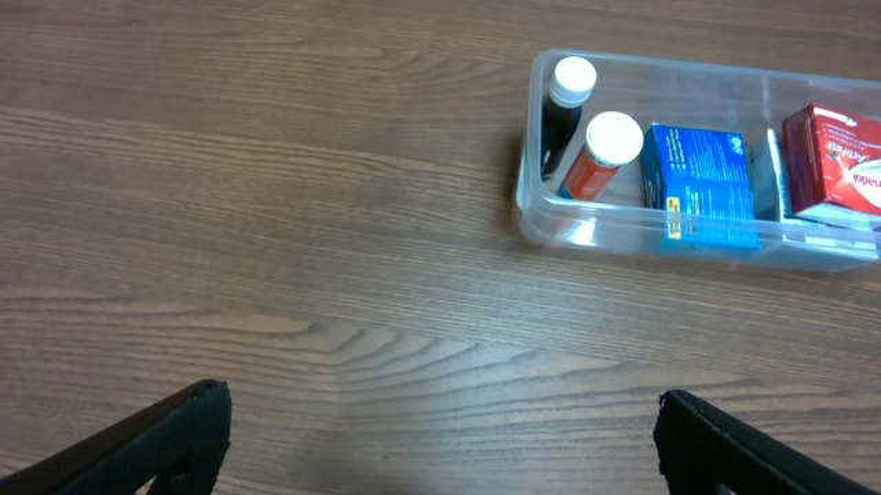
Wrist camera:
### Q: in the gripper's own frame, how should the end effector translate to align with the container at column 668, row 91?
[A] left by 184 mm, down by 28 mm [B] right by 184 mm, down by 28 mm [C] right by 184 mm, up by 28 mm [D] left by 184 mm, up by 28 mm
C

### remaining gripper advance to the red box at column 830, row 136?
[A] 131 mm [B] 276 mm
B

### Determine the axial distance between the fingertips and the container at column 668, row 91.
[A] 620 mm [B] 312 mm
B

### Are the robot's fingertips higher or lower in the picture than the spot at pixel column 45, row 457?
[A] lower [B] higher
B

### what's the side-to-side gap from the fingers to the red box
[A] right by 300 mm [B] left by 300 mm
A

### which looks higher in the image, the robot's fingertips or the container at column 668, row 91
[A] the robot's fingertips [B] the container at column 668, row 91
B

